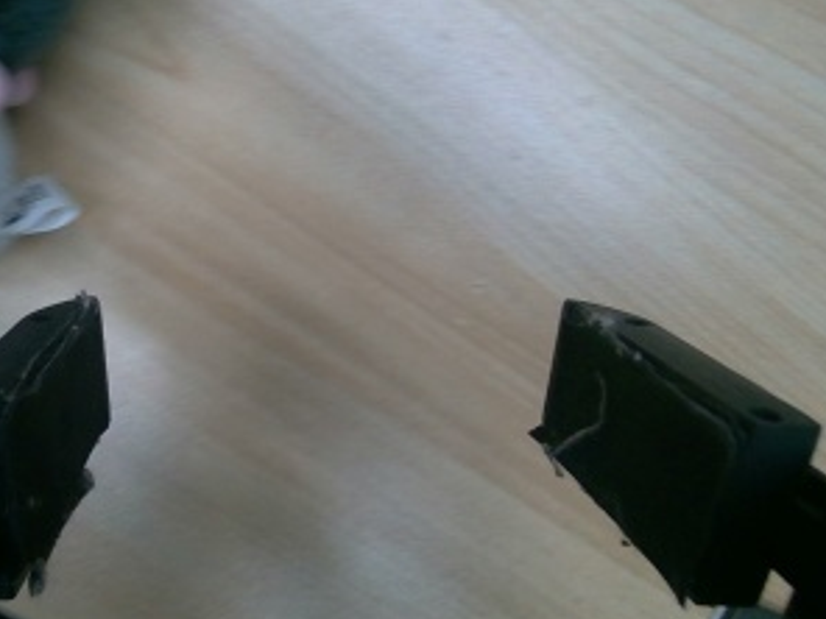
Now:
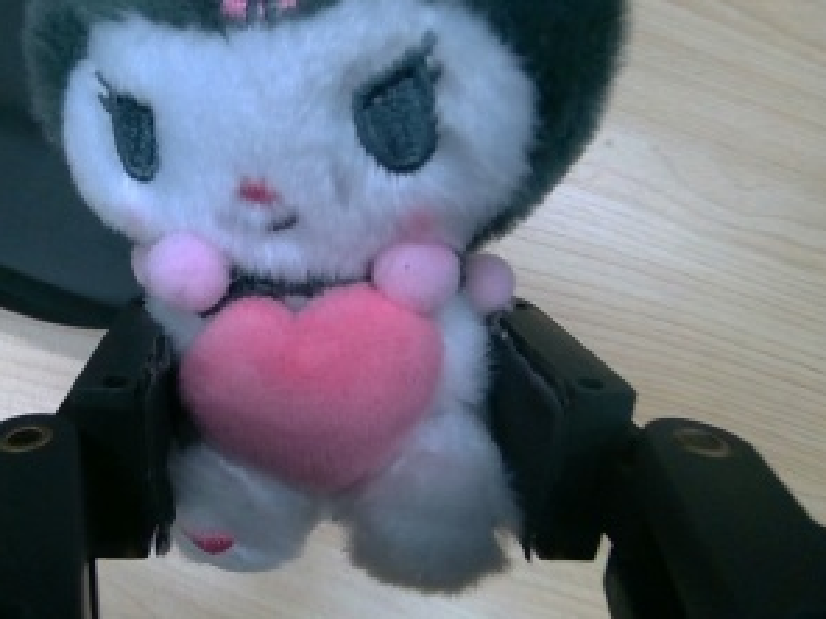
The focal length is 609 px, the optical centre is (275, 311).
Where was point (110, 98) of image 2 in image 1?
out of view
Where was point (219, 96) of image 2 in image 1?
out of view
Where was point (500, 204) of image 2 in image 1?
moved
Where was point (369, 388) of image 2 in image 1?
out of view
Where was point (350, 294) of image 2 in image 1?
moved
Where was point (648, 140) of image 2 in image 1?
out of view
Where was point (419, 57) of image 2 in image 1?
out of view
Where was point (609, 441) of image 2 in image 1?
on the gripper
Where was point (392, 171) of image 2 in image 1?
moved
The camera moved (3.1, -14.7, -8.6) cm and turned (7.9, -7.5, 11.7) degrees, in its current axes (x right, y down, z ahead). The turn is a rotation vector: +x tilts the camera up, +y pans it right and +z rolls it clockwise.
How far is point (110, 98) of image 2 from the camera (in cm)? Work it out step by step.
Match in image 1: out of view, so can't triangulate
Depth ≈ 6.8 cm
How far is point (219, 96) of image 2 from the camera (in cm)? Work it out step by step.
Match in image 1: out of view, so can't triangulate
Depth ≈ 6.4 cm
